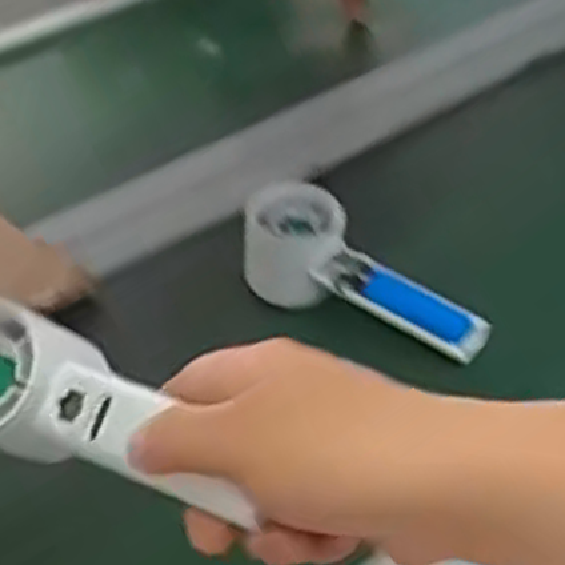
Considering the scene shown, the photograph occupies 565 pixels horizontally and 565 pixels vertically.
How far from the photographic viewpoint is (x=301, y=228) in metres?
0.65

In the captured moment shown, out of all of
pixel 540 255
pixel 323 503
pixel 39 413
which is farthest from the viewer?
pixel 540 255

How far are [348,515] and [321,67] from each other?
82.9 cm

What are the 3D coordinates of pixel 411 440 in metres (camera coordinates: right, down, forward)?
(0.040, 0.050, 0.329)

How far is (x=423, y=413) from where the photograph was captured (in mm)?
331

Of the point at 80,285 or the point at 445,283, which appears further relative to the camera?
the point at 445,283

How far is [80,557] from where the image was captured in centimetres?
77.9

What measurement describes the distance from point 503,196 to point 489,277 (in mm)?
83

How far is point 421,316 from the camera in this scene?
0.62 metres

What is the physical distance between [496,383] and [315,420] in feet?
2.46

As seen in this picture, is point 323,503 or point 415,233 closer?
point 323,503

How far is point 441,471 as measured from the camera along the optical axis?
323mm

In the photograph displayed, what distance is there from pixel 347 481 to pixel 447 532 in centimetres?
3.6

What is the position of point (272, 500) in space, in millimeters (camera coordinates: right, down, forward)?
(-3, 71, 341)

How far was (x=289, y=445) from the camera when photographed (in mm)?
340

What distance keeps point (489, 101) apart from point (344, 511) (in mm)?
744

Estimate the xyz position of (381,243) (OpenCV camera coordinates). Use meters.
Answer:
(0.101, -0.040, 1.081)

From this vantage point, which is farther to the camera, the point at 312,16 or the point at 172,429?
the point at 312,16

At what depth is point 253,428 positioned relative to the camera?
347mm

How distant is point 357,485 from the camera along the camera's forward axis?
13.07 inches

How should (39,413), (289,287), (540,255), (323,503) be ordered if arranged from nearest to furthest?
(323,503)
(39,413)
(289,287)
(540,255)

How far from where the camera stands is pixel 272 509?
0.34 meters

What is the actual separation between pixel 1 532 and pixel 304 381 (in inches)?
19.10
